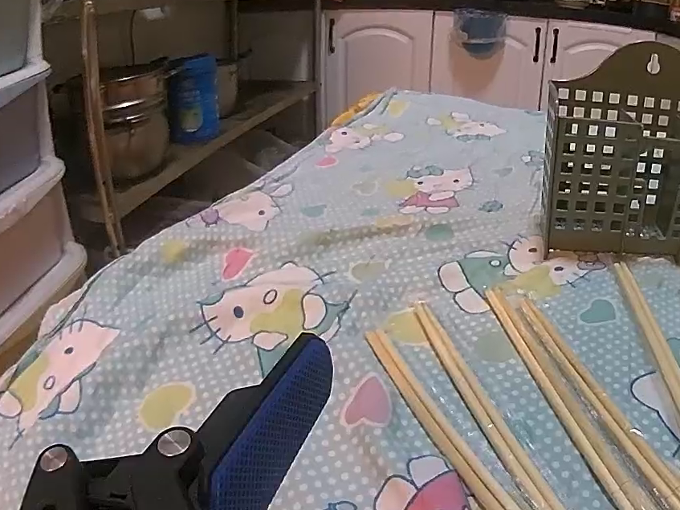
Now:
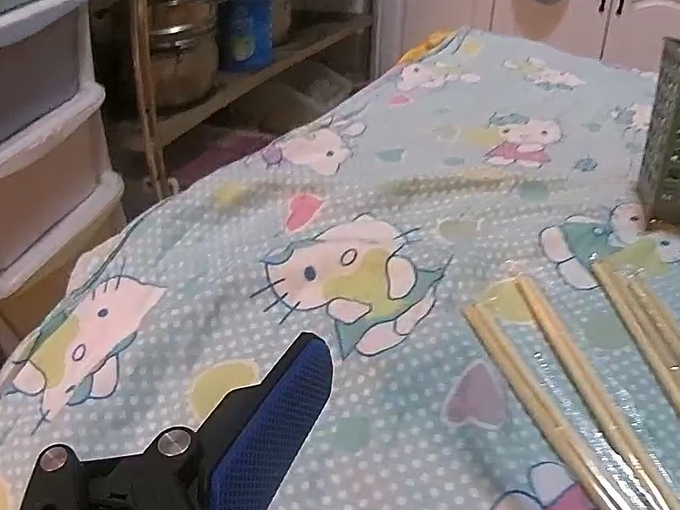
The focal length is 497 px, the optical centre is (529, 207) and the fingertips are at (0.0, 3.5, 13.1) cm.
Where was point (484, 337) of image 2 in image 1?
[381, 356]
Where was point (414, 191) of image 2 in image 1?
[331, 240]
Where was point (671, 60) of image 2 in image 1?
[553, 104]
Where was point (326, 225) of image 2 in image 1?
[255, 273]
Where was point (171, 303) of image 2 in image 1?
[124, 339]
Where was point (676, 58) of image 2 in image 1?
[560, 98]
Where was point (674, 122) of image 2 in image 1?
[558, 157]
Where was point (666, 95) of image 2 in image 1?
[552, 133]
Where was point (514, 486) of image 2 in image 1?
[394, 472]
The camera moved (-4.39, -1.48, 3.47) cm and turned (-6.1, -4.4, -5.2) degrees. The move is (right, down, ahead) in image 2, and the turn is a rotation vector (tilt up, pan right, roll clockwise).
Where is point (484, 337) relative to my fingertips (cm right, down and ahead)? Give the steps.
Same point in image 1: (381, 356)
Lens distortion: too large to triangulate
Depth by eye ~ 22.5 cm
Right of the camera ~ -2.1 cm
Down from the camera ~ 6.1 cm
Offset = (right, down, depth) - fingertips = (-2.1, 6.1, 22.5) - (0.0, 3.5, 13.1) = (-2.1, 2.6, 9.4) cm
Would the fingertips close on that exact spot? no
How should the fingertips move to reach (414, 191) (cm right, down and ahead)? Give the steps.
Same point in image 1: (331, 240)
Lens distortion: too large to triangulate
Depth by eye ~ 32.4 cm
Right of the camera = (x - centre x) * depth / focal length = (414 - 529) * 32.4 / 497 = -7.5 cm
Down from the camera = (y - centre y) * depth / focal length = (191 - 207) * 32.4 / 497 = -1.0 cm
Offset = (right, down, depth) - fingertips = (-7.5, -1.0, 32.4) - (0.0, 3.5, 13.1) = (-7.5, -4.5, 19.3) cm
Would the fingertips close on that exact spot? no
